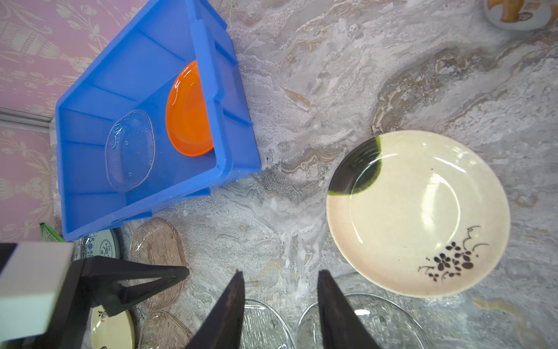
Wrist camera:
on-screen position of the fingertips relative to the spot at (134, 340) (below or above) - above
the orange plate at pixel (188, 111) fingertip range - 32.1 centimetres
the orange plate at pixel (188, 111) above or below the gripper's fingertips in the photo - above
